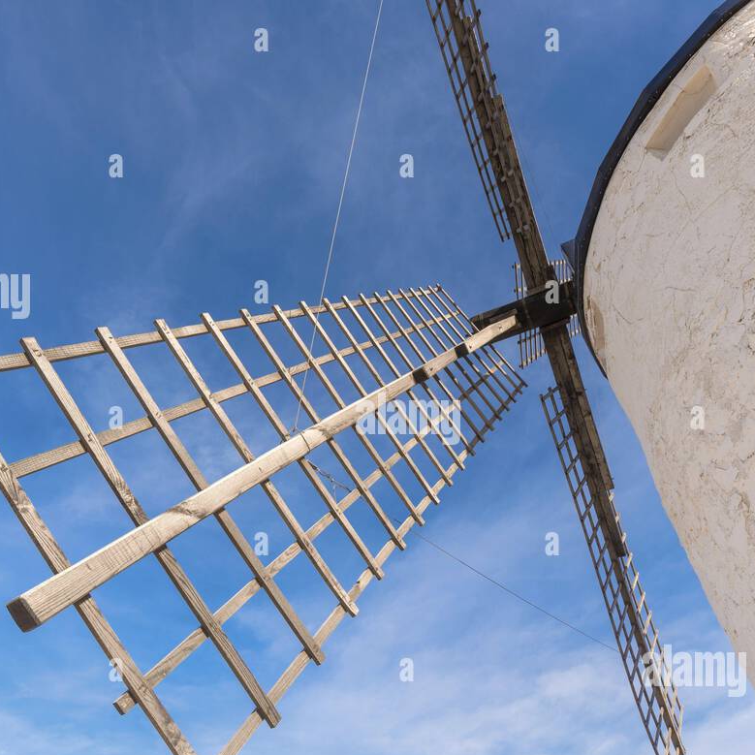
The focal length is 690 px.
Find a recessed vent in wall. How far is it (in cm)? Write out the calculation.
Location: (681, 111)
Edge pixels: (652, 152), (709, 70)
Size in the image = √((709 - 652)² + (152 - 70)²) = 100 px
Actual size ≈ 70.7 cm
Depth = focal length · actual size / size in the image = 690 · 70.7 / 100 = 487.8 cm
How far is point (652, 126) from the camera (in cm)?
491.1
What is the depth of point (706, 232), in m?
4.331
